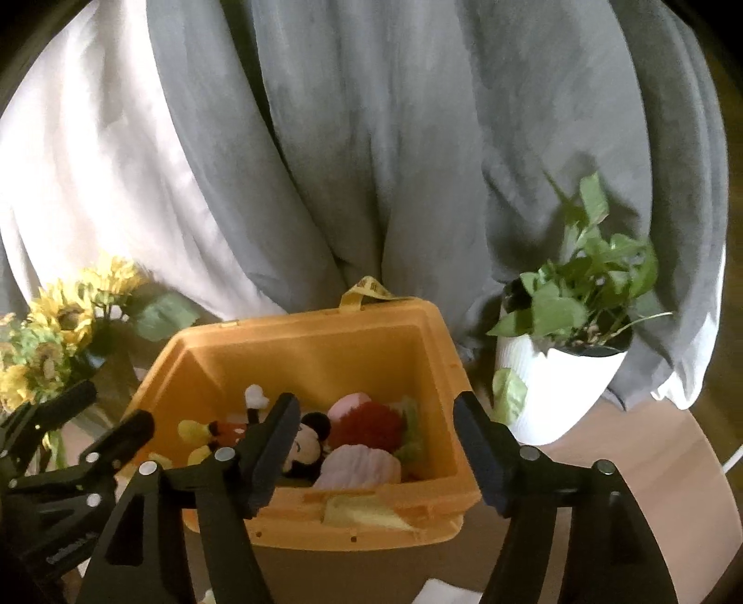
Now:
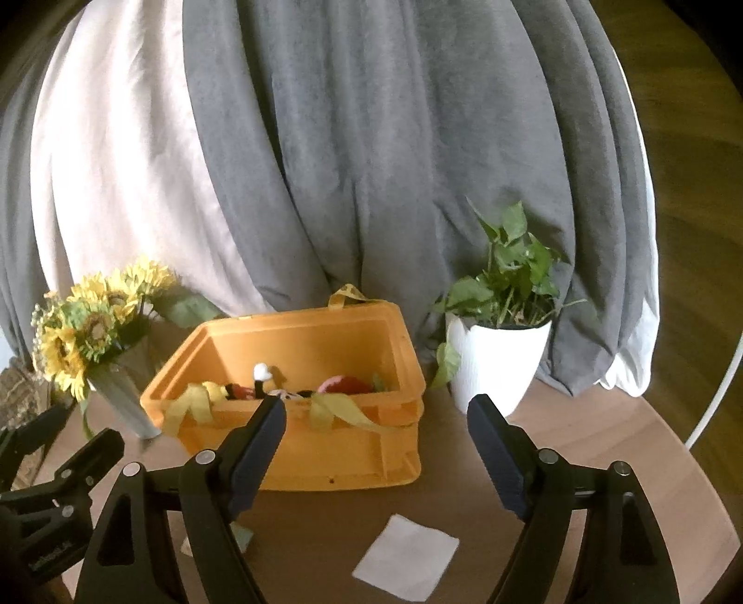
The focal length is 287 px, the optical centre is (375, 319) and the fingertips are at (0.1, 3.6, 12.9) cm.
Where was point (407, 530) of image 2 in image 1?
[447, 595]
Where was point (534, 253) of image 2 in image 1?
[642, 258]
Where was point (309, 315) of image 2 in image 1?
[316, 319]
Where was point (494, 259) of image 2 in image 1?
[574, 254]
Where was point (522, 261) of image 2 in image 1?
[623, 266]
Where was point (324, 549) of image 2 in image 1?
out of view
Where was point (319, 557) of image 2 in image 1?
out of view
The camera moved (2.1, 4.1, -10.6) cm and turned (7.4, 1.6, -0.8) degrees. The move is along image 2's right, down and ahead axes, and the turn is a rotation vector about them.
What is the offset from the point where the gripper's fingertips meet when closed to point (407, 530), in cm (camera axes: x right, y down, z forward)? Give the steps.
In image 1: (447, 595)
Lens distortion: too large to triangulate
Depth by eye ≈ 22.8 cm
Right of the camera ≈ 3.2 cm
Down from the camera ≈ 21.1 cm
Offset = (right, down, depth) - fingertips = (3.2, 21.1, 22.8) - (0.1, 3.6, 12.9) = (3.1, 17.5, 9.9) cm
Between the fingers? no
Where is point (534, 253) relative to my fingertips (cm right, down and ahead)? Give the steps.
In image 1: (642, 258)
Lens distortion: too large to triangulate
Depth by eye ≈ 24.5 cm
Right of the camera ≈ 15.5 cm
Down from the camera ≈ -6.5 cm
Offset = (right, down, depth) - fingertips = (15.5, -6.5, 24.5) - (0.1, 3.6, 12.9) = (15.4, -10.1, 11.6) cm
Between the fingers? no
